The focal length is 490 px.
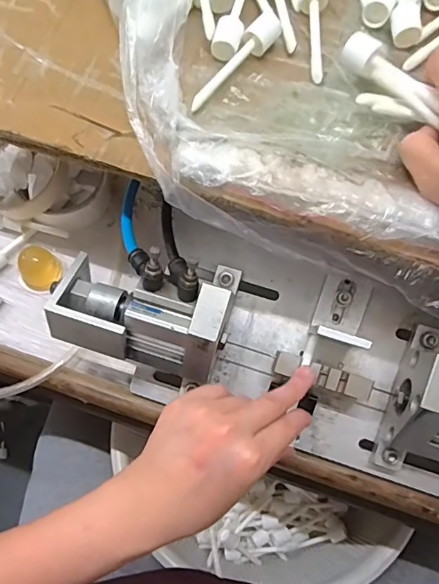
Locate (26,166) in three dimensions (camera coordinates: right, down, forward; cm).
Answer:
(-17.7, -11.4, 44.4)

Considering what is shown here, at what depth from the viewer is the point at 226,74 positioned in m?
0.340

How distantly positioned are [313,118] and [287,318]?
14.6 centimetres

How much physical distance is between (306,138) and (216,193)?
0.068 m

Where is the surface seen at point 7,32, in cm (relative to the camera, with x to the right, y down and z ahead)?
(-15.8, -19.2, 36.9)

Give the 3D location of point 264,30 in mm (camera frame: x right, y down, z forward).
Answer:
(29, -174, 344)

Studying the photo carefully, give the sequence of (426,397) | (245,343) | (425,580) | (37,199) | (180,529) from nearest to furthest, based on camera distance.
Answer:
(180,529)
(426,397)
(245,343)
(37,199)
(425,580)

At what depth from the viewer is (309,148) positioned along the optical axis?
1.029ft

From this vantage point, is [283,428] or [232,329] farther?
[232,329]

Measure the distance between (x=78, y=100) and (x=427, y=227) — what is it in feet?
0.793

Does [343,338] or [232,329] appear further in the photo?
[232,329]

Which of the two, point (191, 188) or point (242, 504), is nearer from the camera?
point (191, 188)

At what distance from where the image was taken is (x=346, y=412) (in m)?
0.382

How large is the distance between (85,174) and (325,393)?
0.315 meters

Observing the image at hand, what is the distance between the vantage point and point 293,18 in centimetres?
36.5

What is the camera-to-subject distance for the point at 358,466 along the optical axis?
0.379 m

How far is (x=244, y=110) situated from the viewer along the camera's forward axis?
1.111ft

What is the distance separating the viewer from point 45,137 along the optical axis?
329 millimetres

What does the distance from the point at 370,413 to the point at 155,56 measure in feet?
0.990

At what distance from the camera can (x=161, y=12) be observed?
345 millimetres

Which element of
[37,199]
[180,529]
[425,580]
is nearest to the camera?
[180,529]

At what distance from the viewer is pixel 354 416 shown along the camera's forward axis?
1.254ft

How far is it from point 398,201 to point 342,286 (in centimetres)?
10.5
